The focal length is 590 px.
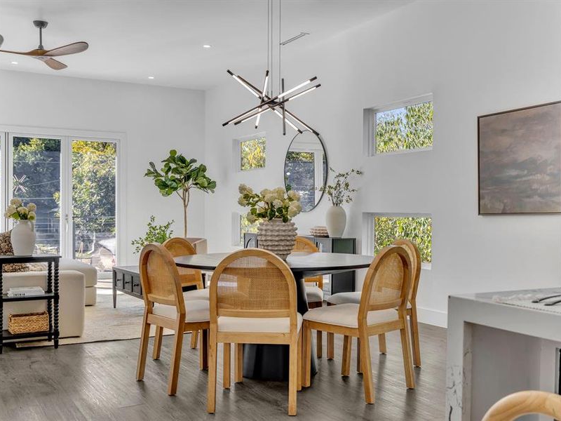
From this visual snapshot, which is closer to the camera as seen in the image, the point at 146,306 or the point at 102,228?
the point at 146,306

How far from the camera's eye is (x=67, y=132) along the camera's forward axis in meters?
8.90

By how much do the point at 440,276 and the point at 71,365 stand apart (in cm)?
319

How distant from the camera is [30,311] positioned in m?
4.65

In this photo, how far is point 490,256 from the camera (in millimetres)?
4782

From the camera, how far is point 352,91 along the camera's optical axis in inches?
253

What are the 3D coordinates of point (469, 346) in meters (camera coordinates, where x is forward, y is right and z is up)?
(1.27, 0.41, -0.29)

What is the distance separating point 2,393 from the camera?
3.37 meters

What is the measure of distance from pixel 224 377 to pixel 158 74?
6.37 metres

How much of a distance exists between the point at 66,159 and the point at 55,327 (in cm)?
496

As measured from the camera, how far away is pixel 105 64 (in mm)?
8141

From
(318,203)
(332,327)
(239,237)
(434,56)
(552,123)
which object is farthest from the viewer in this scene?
(239,237)

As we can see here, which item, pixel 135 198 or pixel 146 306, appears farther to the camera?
pixel 135 198

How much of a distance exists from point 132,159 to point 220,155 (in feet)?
4.58

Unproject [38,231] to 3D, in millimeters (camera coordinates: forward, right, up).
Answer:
(8743, -3586, -307)

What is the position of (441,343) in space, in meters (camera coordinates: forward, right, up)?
(4.62, 1.27, -1.05)

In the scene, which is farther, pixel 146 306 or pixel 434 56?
pixel 434 56

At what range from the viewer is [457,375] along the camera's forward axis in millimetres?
1258

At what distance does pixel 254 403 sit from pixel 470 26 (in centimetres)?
366

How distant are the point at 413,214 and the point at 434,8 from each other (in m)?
1.92

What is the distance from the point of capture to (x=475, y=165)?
16.2 ft

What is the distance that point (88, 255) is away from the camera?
911 centimetres

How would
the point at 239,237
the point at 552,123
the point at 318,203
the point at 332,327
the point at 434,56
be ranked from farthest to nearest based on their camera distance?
the point at 239,237 → the point at 318,203 → the point at 434,56 → the point at 552,123 → the point at 332,327
